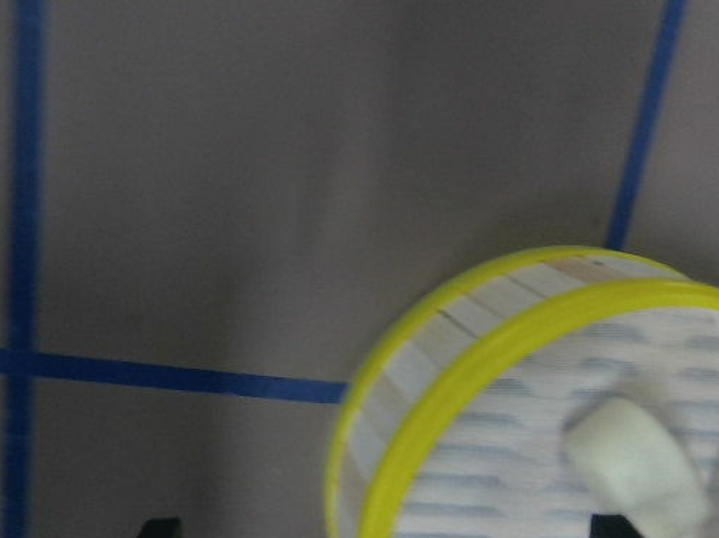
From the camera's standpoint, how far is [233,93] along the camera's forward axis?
26.1 centimetres

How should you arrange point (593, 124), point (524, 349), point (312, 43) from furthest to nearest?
point (593, 124), point (312, 43), point (524, 349)

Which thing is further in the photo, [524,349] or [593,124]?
[593,124]

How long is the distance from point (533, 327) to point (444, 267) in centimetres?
5.7

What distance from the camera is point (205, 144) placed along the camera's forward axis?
0.264 m

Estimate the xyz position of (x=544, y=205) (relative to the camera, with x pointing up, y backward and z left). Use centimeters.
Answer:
(2.7, -28.6, -7.8)

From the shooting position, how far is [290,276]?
28.0cm

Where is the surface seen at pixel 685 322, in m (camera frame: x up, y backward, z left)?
(-0.023, -0.287, -0.137)

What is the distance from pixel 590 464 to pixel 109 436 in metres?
0.207

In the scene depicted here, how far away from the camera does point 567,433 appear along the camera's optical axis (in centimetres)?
28.9

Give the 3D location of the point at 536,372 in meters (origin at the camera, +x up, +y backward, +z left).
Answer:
(-0.044, -0.282, -0.074)

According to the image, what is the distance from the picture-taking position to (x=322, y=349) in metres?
0.288

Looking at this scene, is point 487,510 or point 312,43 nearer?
point 312,43

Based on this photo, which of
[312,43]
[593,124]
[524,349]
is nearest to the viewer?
[524,349]

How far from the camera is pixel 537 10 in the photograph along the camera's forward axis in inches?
10.56

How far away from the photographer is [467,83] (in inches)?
10.67

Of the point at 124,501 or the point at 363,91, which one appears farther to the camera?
the point at 124,501

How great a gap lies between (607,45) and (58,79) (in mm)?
216

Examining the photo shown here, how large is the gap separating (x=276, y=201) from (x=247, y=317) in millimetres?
51

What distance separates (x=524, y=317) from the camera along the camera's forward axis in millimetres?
243

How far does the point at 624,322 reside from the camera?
28.4cm
